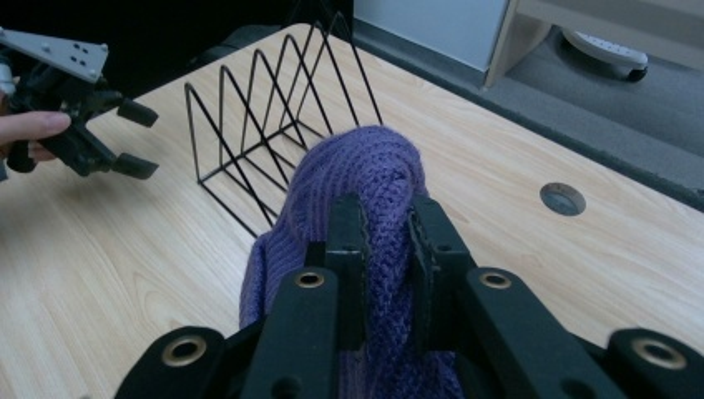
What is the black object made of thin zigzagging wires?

A wire rack

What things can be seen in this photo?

A purple knitted item, a black wire rack, two grippers, part of a hand, and a light wood table with a round hole in it are in view.

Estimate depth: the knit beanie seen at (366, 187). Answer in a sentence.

The knit beanie seen at (366, 187) is at a depth of 4.7 inches.

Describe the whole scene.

A black gripper in the foreground holds a purple knitted item over a light wood table. A black wire rack stands on the table behind it, and a hand at the left holds another gripper. Grey flooring and part of some pale furniture can be seen beyond the table.

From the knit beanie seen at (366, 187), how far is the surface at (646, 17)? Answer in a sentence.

The surface at (646, 17) lies at a distance from the knit beanie seen at (366, 187) of about 54.9 inches.

